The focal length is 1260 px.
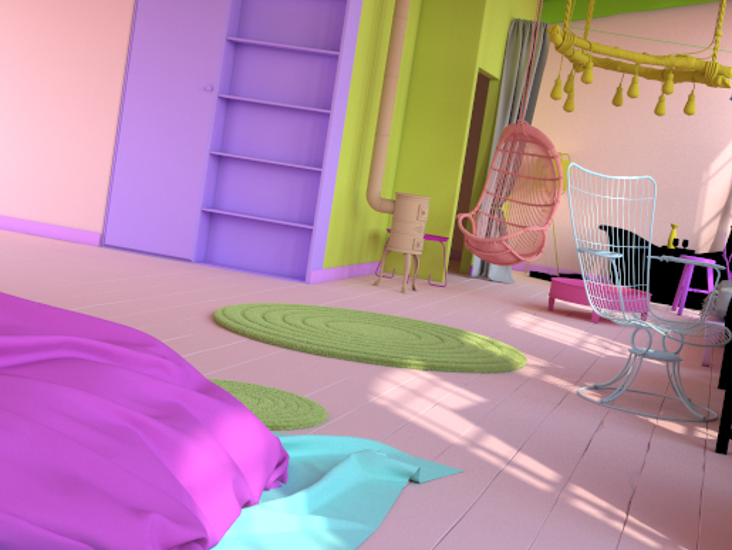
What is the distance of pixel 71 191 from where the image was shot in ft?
35.3

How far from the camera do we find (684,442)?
5810 millimetres

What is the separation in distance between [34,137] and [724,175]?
7.88 m

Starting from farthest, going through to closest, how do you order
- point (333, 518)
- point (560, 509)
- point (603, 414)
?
point (603, 414), point (560, 509), point (333, 518)

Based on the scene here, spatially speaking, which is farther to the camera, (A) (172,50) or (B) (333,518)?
(A) (172,50)

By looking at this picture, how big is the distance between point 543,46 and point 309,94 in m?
3.77

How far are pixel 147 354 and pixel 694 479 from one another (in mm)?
2407

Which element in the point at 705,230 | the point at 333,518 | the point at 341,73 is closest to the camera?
the point at 333,518

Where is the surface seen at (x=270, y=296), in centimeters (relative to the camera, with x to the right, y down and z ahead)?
(-68, 15, 908)

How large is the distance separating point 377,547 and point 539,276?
11062 millimetres

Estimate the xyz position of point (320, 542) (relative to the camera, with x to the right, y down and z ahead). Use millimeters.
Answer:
(-126, 750, 3582)

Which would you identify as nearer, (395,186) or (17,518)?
(17,518)

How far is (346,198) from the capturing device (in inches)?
426

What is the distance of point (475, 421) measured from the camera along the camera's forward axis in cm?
563

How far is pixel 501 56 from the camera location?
1309 cm

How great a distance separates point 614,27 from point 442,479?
1123cm

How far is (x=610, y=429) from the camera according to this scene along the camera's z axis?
588 centimetres

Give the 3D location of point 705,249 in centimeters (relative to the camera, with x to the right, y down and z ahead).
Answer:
(400, -30, 1460)

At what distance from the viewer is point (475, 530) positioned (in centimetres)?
391

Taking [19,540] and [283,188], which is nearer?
[19,540]

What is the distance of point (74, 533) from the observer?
108 inches

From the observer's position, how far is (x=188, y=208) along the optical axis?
1046 cm

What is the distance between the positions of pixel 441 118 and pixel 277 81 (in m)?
2.18
